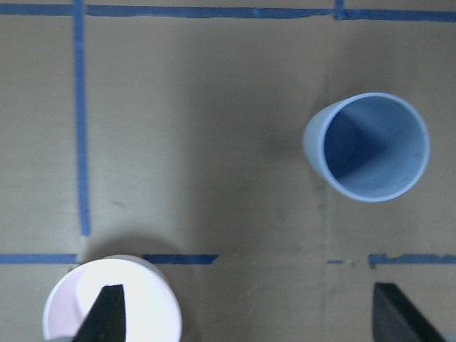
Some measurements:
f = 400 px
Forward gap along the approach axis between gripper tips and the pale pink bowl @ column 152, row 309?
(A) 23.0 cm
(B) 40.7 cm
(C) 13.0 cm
(A) 23.0 cm
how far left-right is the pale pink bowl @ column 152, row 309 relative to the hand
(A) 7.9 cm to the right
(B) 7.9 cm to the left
(B) 7.9 cm to the left
